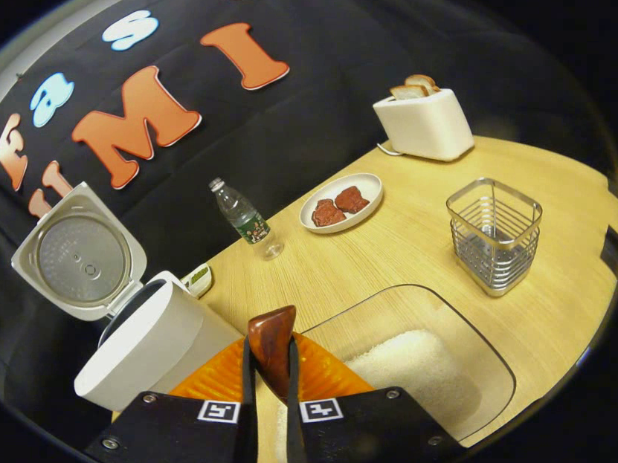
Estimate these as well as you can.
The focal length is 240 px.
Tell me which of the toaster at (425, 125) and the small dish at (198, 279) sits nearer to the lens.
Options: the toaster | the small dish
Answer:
the toaster
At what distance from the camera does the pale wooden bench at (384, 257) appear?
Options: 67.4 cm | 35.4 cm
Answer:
35.4 cm
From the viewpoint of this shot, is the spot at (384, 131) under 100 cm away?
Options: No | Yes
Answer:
Yes
